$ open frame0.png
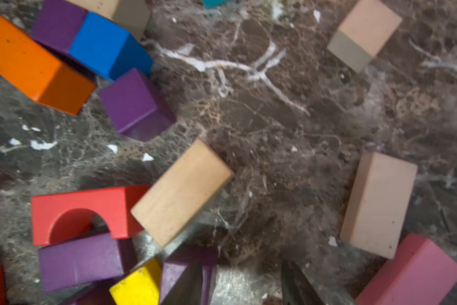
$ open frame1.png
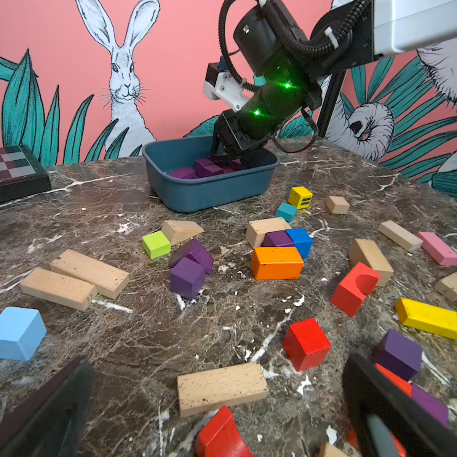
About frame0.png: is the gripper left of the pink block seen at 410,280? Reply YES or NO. YES.
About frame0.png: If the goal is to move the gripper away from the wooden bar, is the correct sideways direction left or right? Left.
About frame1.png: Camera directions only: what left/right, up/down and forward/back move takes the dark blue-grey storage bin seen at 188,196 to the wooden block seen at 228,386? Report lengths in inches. Right by 2.2 inches, down by 6.6 inches, back by 7.7 inches.
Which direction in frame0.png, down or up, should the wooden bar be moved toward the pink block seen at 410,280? Down.
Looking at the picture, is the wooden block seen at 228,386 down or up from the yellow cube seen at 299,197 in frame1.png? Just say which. Down.
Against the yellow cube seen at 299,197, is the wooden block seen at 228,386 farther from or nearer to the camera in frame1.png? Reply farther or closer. Closer.
